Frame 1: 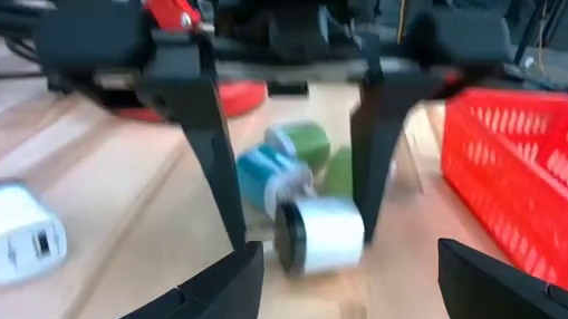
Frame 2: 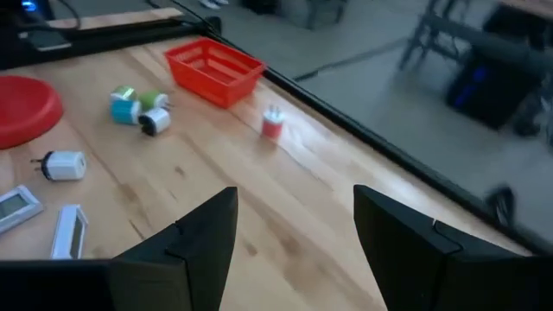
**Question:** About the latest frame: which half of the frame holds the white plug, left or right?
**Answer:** left

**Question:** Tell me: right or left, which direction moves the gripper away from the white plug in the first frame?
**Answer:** right

